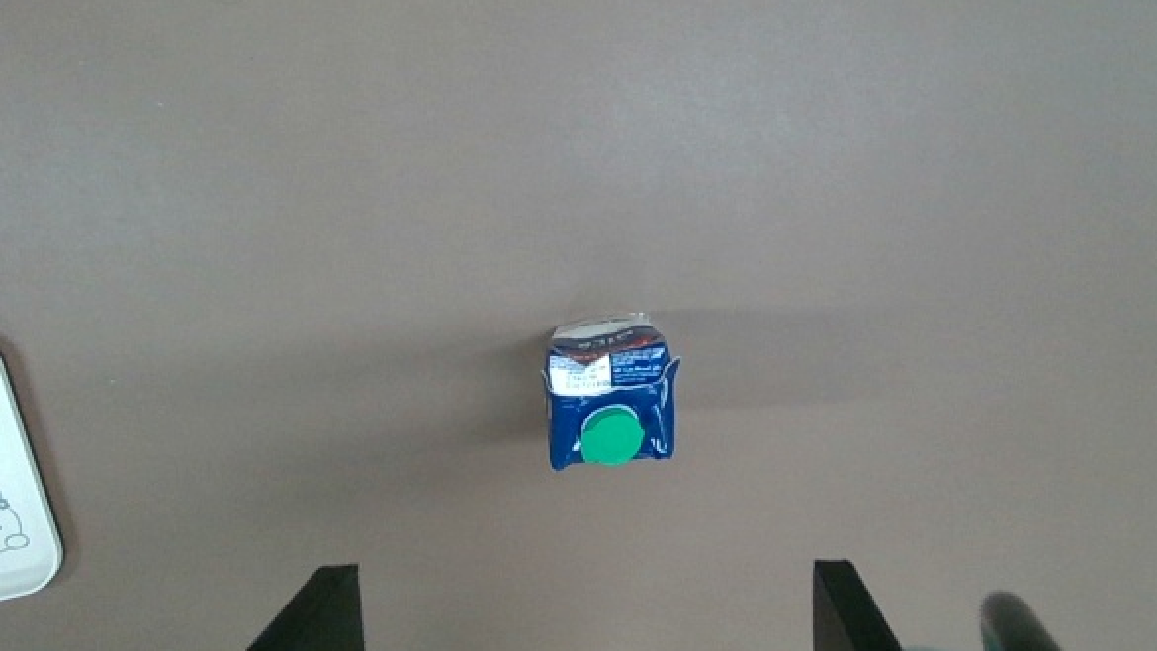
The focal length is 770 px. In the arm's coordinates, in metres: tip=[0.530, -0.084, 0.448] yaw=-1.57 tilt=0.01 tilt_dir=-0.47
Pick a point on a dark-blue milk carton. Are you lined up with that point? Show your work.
Dark-blue milk carton: pixel (608, 367)
Where the gripper would land: (611, 357)
Gap right in the picture ≈ -0.002 m
Gap up in the picture ≈ -0.005 m
Picture right, in the arm's axes = (cos(yaw), sin(yaw)) = (cos(-1.57), sin(-1.57)) = (0.001, -1.000)
Picture up, in the arm's axes = (-sin(yaw), cos(yaw)) = (1.000, 0.001)
Move = gap right · picture right + gap up · picture up = -0.002 · (0.001, -1.000) + (-0.005) · (1.000, 0.001) = (-0.005, 0.002) m
New position = tip + move = (0.530, -0.084) + (-0.005, 0.002) = (0.525, -0.082) m
Distance to move = √((-0.005)² + 0.002²) = 0.005 m
Lined up (within 0.02 m)? 0.005 < 0.02, so yes
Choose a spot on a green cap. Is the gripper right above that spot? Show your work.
Green cap: pixel (614, 432)
Where the gripper would land: (611, 357)
Gap right in the picture ≈ 0.001 m
Gap up in the picture ≈ -0.040 m
Picture right, in the arm's axes = (cos(yaw), sin(yaw)) = (cos(-1.57), sin(-1.57)) = (0.001, -1.000)
Picture up, in the arm's axes = (-sin(yaw), cos(yaw)) = (1.000, 0.001)
Move = gap right · picture right + gap up · picture up = 0.001 · (0.001, -1.000) + (-0.040) · (1.000, 0.001) = (-0.040, -0.001) m
New position = tip + move = (0.530, -0.084) + (-0.040, -0.001) = (0.490, -0.085) m
Distance to move = √((-0.040)² + (-0.001)²) = 0.040 m
Lined up (within 0.02 m)? 0.040 ≥ 0.02, so no
